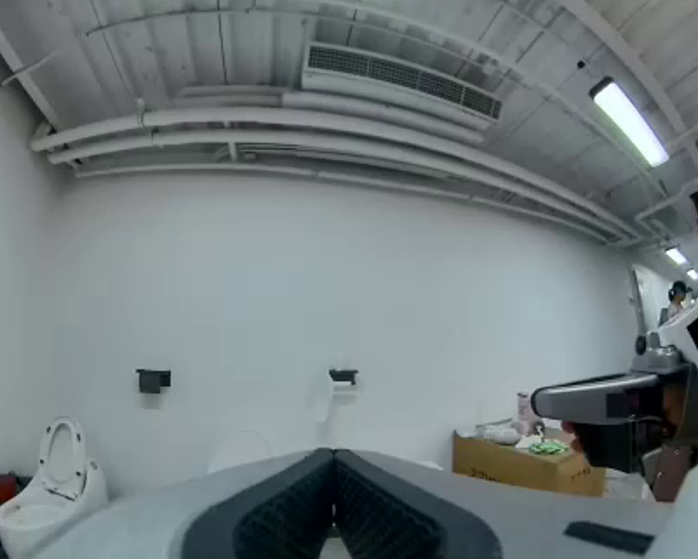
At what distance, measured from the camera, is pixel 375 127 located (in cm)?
163.7

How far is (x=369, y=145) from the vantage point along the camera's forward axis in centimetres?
176.8

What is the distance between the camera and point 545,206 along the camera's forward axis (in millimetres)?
2552

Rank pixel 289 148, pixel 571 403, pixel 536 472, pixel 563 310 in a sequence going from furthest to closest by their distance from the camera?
pixel 563 310
pixel 289 148
pixel 536 472
pixel 571 403

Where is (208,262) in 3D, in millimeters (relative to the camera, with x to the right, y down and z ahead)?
(-927, -136, 1617)

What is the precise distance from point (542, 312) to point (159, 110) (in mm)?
3420

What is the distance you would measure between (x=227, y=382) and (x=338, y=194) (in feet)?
5.136

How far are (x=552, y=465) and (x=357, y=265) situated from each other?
5.367ft

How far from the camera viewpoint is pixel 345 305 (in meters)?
1.748

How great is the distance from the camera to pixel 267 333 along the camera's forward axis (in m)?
1.563

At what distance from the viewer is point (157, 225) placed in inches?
63.46

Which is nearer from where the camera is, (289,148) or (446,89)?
(446,89)

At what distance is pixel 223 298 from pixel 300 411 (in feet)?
2.840

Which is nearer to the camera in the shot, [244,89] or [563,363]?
[244,89]

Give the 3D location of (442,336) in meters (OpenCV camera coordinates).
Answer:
(0.697, 0.410, 1.854)

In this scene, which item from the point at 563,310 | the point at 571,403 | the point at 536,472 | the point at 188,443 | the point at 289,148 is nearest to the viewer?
the point at 571,403

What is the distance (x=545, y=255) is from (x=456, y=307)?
1446 mm

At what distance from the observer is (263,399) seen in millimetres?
1426

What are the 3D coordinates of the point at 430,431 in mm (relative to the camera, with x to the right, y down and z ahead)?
(589, 1040, 1609)

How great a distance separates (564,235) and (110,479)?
4810 mm

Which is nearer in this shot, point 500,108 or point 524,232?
point 500,108

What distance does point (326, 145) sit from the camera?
5.709 ft

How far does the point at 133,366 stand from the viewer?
4.207 ft
